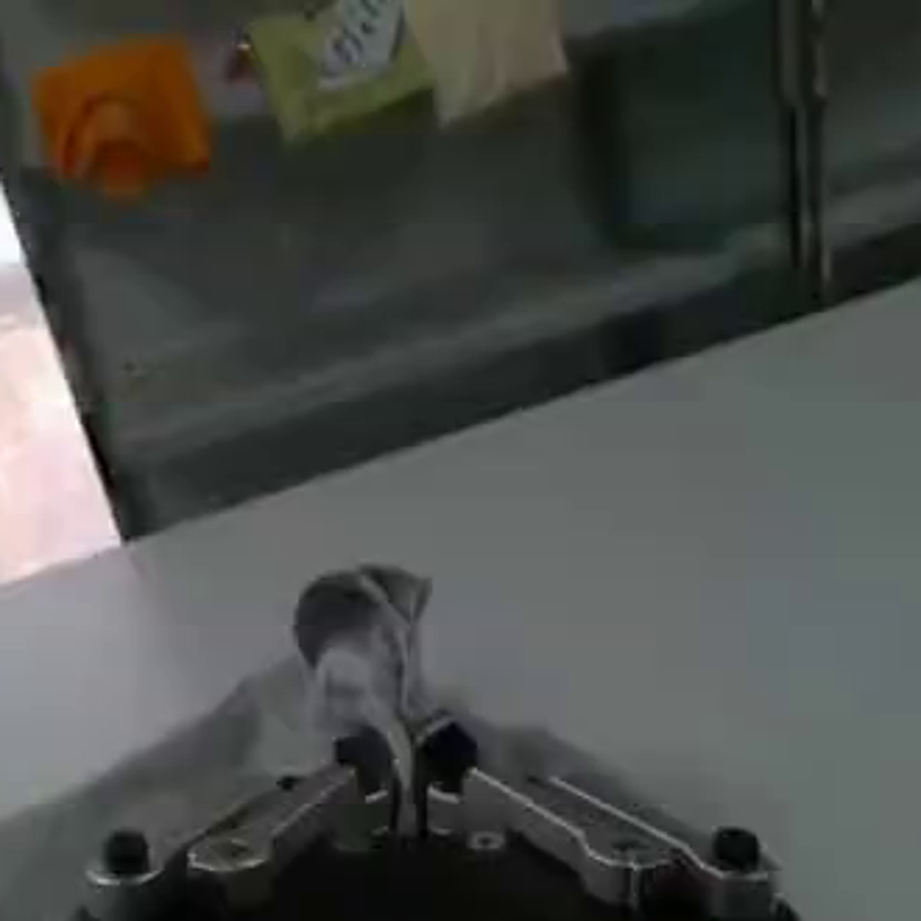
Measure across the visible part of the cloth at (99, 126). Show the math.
Real size ≈ 17.8 cm
Endpoints: (45, 141), (199, 101)
Size in the image = √((199 - 45)² + (141 - 101)²) = 159 px
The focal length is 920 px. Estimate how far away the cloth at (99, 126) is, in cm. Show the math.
Distance = focal length × real size / size in the image = 920 × 17.8 / 159 = 103.0 cm
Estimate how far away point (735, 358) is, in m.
0.684
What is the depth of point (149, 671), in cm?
45.0
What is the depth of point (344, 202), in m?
1.500
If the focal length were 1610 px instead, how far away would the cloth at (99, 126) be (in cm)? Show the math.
Distance = focal length × real size / size in the image = 1610 × 17.8 / 159 = 180.2 cm
